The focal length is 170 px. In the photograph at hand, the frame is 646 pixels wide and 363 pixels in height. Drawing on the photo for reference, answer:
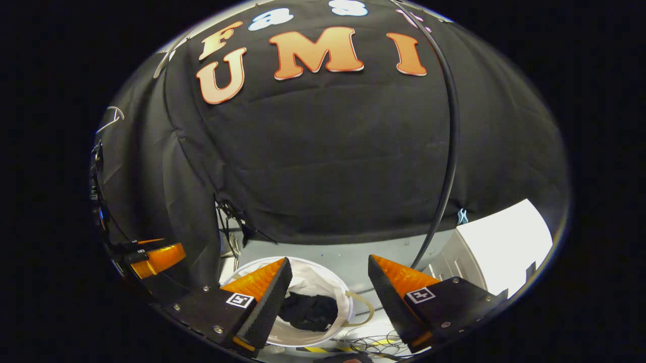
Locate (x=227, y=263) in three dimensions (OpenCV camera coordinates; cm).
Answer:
(-70.0, 64.1, 88.0)

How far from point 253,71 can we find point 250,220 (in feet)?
3.172

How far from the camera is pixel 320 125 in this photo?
62.7 centimetres

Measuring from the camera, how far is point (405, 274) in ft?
0.311

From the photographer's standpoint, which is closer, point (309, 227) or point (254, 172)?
point (254, 172)

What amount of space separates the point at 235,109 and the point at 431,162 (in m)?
1.001

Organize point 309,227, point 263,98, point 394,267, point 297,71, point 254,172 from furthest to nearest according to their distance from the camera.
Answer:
point 309,227
point 254,172
point 263,98
point 297,71
point 394,267

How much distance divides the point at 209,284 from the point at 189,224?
46.6cm

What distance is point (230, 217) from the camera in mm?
882

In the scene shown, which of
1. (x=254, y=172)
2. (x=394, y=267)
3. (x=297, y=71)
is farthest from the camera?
(x=254, y=172)

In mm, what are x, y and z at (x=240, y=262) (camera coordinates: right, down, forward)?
(-594, 621, 910)

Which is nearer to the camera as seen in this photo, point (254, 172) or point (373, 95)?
point (373, 95)

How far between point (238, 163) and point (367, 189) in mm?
685

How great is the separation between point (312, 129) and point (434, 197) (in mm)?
840

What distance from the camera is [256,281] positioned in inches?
3.86

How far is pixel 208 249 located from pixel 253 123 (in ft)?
3.043

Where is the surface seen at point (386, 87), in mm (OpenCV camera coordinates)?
(259, -459, 513)

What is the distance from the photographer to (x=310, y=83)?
518 millimetres

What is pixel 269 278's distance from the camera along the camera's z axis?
0.106m

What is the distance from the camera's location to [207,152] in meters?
0.719

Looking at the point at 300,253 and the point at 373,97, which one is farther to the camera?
the point at 300,253

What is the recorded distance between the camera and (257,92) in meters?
0.530

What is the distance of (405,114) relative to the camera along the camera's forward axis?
1.892 feet
